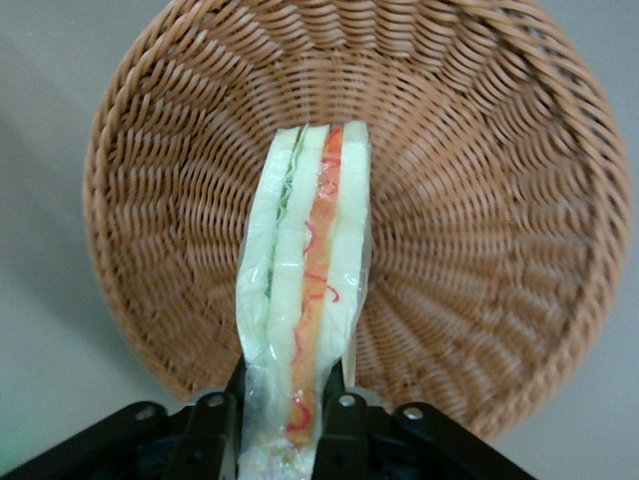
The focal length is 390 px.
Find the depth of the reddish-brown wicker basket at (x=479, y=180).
0.226 meters

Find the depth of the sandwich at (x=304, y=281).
0.153 meters

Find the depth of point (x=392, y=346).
0.268 meters

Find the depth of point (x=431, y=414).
0.108 meters

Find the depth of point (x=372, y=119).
0.225 meters

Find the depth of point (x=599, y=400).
0.271 meters

